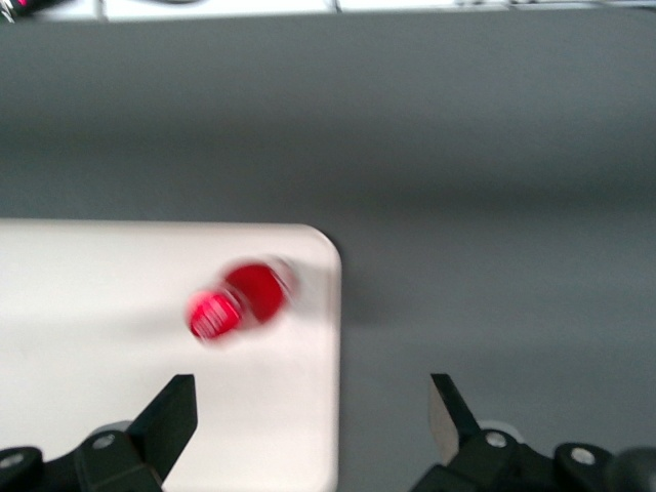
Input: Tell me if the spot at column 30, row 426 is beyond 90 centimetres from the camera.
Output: no
